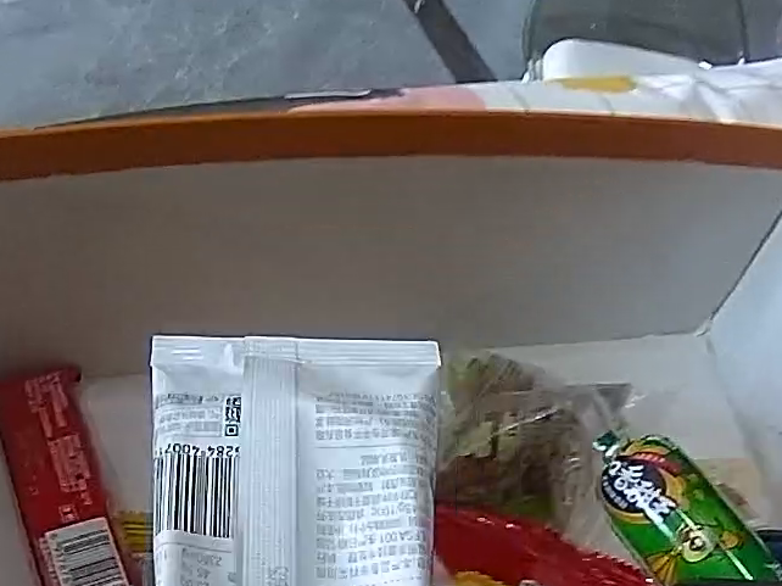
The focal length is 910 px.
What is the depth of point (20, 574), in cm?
25.9
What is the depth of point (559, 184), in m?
0.26
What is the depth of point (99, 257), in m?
0.25
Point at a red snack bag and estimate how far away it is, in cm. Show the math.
Location: (39, 419)
Endpoints: (21, 518), (106, 496)
Size in the image = sqrt((106 - 21)^2 + (518 - 496)^2) = 88 px
Actual size ≈ 2.5 cm
Distance = focal length * actual size / size in the image = 910 * 2.5 / 88 = 25.9 cm
